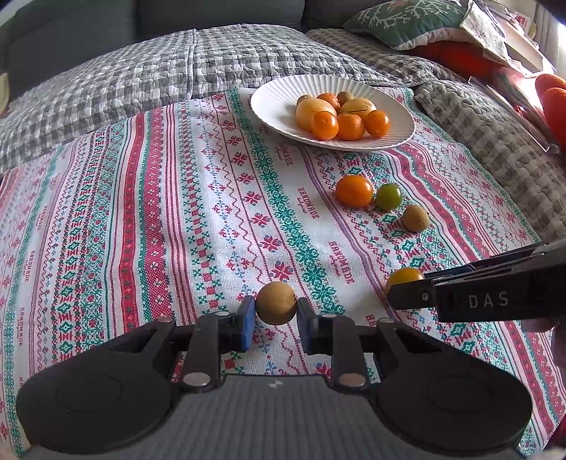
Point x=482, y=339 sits 0.159 meters from the camera.
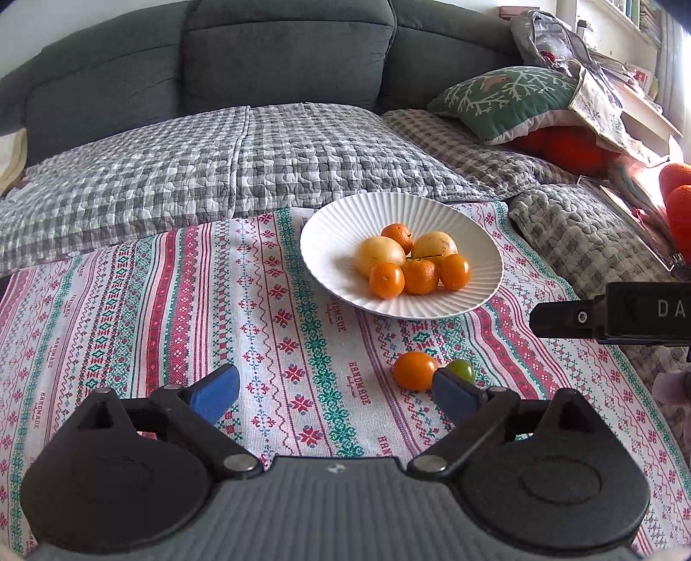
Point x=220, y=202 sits 0.387 meters from the camera.
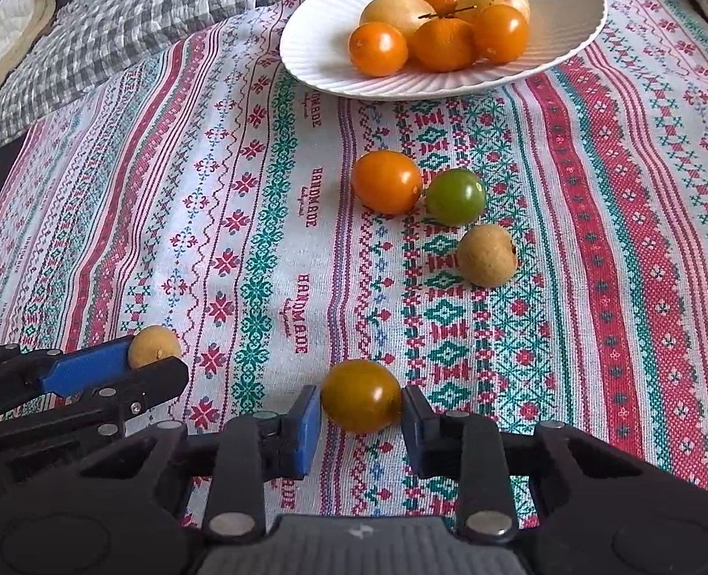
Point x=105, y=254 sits 0.273 meters from the camera.
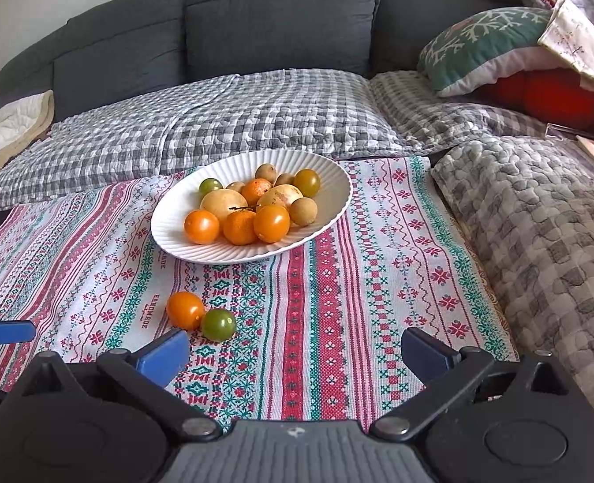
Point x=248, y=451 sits 0.046 meters from the camera.
